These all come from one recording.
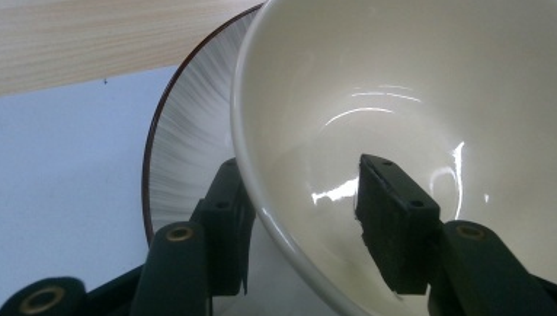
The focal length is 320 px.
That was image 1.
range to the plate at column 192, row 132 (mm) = 126
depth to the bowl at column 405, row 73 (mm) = 123
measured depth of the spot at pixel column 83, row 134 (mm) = 140
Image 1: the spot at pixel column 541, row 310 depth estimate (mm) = 47
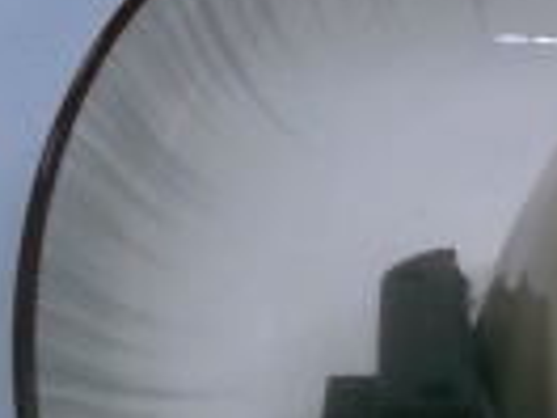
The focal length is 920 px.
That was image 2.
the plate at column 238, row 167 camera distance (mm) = 144
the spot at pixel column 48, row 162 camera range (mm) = 117
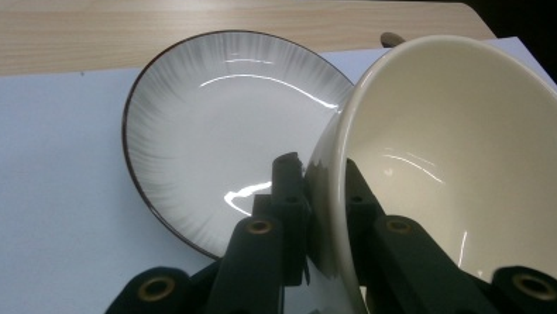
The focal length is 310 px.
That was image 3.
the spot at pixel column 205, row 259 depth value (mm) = 182
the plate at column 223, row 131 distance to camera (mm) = 218
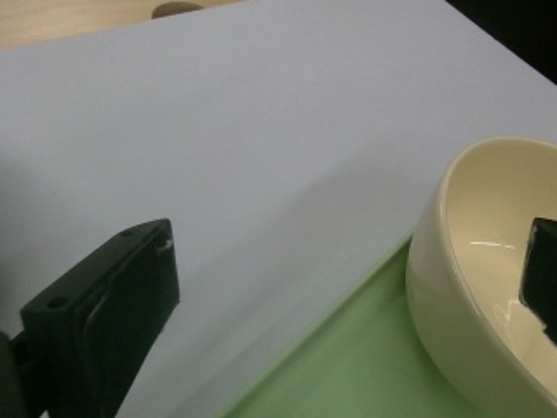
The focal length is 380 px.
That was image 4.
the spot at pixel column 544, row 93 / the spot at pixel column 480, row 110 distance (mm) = 92
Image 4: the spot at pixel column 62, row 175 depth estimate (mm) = 171
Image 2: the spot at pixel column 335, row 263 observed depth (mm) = 145
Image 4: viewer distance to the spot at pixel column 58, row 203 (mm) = 164
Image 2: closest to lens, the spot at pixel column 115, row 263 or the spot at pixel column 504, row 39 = spot at pixel column 115, row 263
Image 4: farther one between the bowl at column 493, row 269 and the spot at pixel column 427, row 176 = spot at pixel column 427, row 176
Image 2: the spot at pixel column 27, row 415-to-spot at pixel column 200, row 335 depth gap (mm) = 30
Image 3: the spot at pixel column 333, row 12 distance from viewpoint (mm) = 376
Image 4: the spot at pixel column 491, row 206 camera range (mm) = 175
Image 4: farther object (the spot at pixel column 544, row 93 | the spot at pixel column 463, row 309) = spot at pixel column 544, row 93
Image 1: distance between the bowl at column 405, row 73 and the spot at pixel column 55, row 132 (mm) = 151
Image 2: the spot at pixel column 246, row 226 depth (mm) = 143
